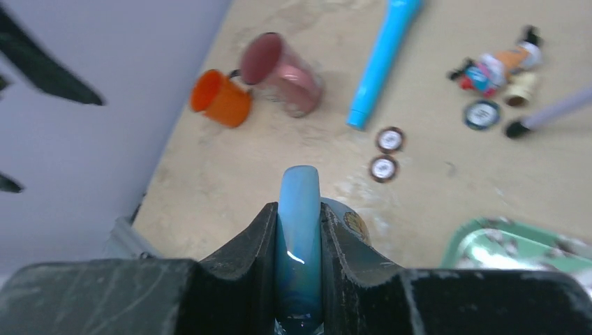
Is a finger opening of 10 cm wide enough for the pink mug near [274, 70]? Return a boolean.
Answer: True
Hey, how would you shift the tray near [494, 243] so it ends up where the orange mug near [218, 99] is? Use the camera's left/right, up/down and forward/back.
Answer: Left: 35.0 cm / up: 20.4 cm / forward: 22.1 cm
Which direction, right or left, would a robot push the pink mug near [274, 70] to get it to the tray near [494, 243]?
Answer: Right
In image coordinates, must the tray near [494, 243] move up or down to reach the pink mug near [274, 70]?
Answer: Up
